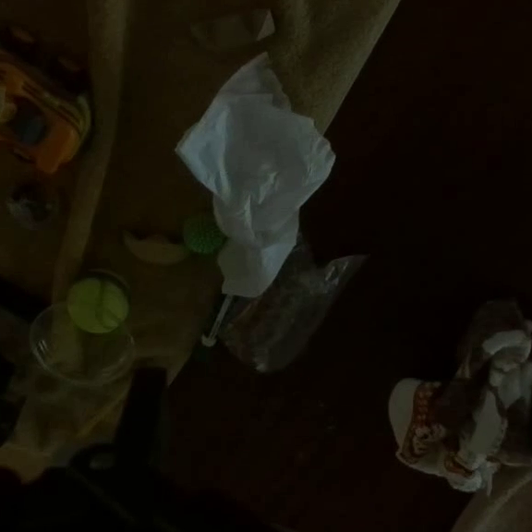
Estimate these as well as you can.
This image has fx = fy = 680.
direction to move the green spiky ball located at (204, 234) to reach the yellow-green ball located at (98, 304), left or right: left
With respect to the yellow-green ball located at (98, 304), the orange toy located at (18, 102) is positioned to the left in the frame.
